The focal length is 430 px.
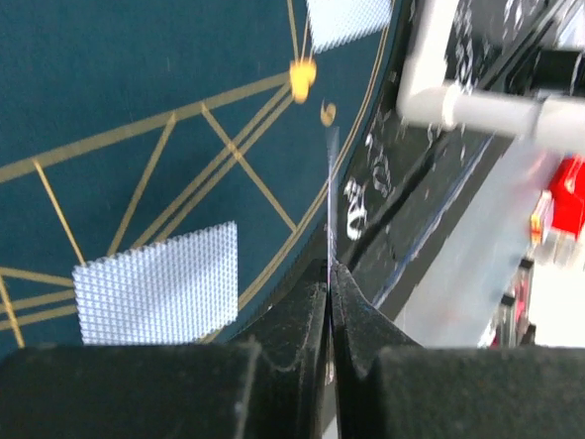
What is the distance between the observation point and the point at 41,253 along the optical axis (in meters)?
0.178

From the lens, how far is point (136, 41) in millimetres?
181

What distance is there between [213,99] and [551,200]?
927mm

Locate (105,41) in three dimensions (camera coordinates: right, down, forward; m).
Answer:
(-0.072, -0.069, 0.173)

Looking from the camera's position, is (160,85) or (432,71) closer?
(160,85)

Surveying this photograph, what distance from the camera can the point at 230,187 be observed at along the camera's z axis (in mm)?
239

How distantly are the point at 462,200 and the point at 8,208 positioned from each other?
47.8 centimetres

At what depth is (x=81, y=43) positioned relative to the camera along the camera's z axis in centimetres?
16.7

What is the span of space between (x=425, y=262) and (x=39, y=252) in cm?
39.8

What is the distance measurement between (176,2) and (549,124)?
0.230 metres

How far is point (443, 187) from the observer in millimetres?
477

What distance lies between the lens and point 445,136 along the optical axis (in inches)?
17.68

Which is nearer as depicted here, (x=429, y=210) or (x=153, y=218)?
(x=153, y=218)

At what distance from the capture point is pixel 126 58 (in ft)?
0.592

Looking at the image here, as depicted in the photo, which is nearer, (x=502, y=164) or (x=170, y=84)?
(x=170, y=84)

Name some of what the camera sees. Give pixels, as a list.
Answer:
- single card [331, 190]

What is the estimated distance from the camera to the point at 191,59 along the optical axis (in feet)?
0.659

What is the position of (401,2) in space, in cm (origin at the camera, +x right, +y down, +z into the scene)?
(8.2, -16.2, 31.1)
